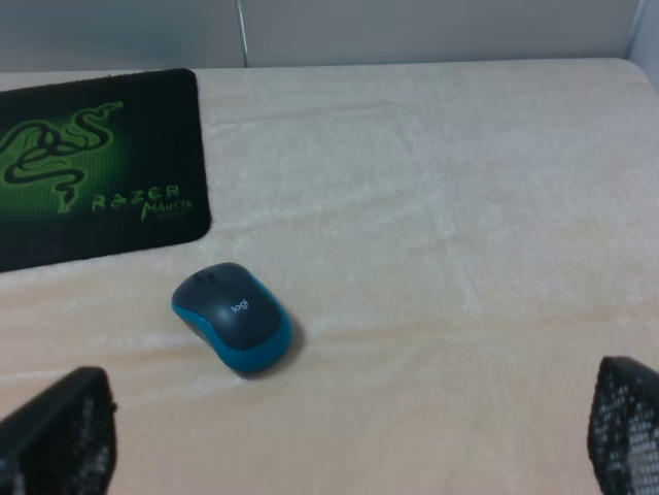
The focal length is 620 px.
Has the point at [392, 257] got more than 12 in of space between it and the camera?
Yes.

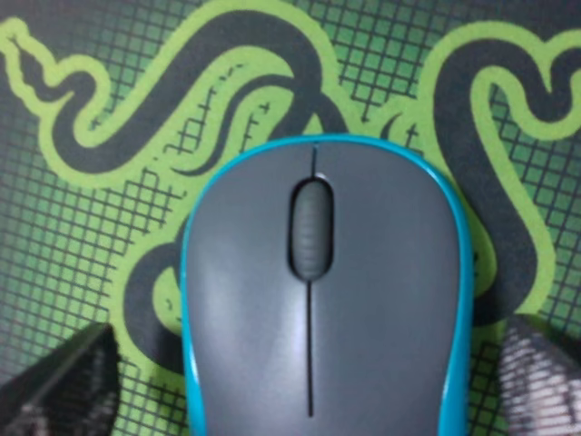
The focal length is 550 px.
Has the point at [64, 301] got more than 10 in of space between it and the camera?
No.

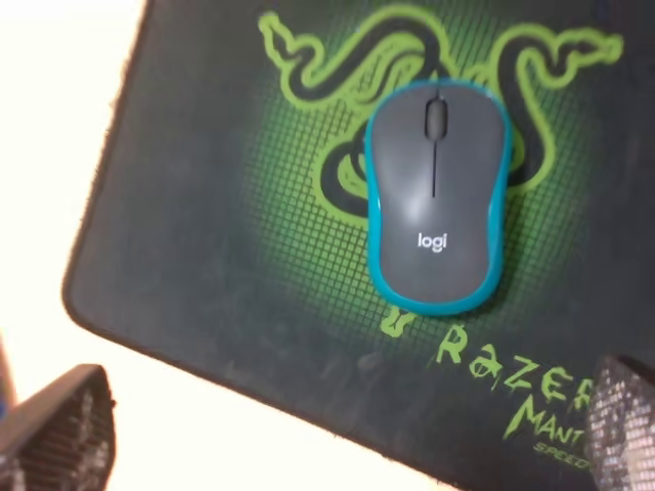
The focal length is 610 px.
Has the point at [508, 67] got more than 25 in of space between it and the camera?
No.

